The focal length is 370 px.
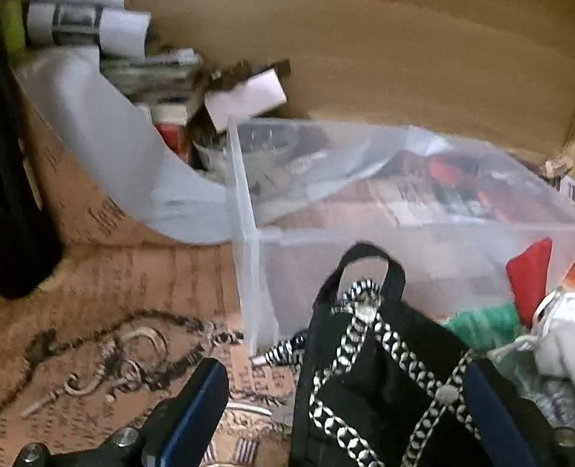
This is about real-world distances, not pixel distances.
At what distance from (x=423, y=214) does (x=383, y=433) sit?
25.8 cm

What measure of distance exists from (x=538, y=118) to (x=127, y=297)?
54.2 centimetres

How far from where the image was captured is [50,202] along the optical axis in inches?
9.31

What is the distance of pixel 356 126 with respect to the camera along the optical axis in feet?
0.956

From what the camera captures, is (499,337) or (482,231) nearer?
(499,337)

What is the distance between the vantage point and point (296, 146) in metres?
0.295

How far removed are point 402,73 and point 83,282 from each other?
1.272 feet

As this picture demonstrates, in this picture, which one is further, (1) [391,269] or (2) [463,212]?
(2) [463,212]

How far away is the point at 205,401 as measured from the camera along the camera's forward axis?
0.091m

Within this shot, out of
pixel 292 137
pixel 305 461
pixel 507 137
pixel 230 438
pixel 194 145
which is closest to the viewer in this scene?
pixel 305 461

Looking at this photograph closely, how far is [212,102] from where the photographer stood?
0.318 meters

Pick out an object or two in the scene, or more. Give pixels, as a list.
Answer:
- clear plastic box (405, 217)

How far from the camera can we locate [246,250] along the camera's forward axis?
14.9cm

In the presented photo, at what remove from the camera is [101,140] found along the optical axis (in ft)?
0.806

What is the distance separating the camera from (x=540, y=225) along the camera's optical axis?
0.183 metres

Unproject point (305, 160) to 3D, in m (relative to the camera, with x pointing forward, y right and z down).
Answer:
(0.327, 0.015, -0.066)

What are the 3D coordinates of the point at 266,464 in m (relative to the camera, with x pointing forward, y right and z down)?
(0.135, -0.013, 0.099)

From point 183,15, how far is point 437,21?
0.283 meters
